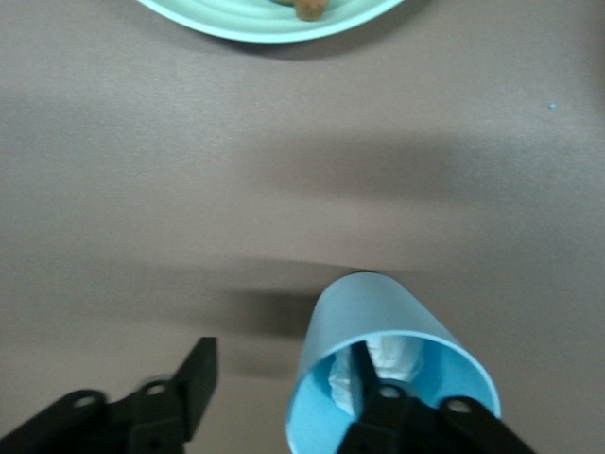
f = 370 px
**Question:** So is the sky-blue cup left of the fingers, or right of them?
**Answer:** Right.

